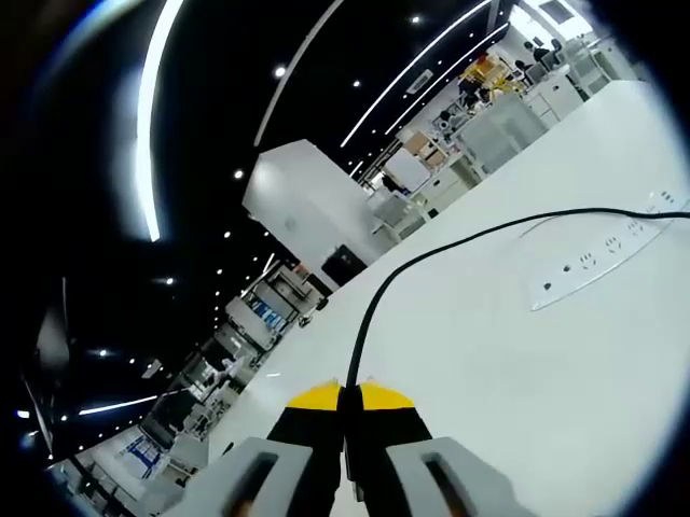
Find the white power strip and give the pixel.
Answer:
(598, 259)

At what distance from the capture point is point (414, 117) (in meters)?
4.795

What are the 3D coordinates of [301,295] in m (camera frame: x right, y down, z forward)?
(-1.075, 0.511, 5.117)

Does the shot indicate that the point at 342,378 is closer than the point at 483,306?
No

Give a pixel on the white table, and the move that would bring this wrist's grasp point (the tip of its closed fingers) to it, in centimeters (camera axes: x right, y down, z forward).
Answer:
[518,377], offset (14.8, 4.2, 2.5)

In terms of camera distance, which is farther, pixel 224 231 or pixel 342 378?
pixel 224 231

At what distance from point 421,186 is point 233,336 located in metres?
5.687

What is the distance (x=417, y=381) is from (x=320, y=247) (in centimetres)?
278.9

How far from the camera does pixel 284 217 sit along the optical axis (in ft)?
9.694

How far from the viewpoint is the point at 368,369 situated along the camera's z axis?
39.8 centimetres

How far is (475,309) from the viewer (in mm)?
282

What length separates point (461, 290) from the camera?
34.5 cm

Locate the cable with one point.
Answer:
[372,302]

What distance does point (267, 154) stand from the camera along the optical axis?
257.5 cm

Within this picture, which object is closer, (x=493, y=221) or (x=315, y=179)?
(x=493, y=221)

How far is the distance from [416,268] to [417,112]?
20.392 feet

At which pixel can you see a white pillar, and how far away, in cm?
(307, 205), 268.5 cm

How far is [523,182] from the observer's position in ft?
1.255

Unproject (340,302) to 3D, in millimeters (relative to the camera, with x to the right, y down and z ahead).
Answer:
(-39, 136, 1065)

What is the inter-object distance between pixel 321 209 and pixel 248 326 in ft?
12.676

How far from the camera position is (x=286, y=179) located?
102.04 inches
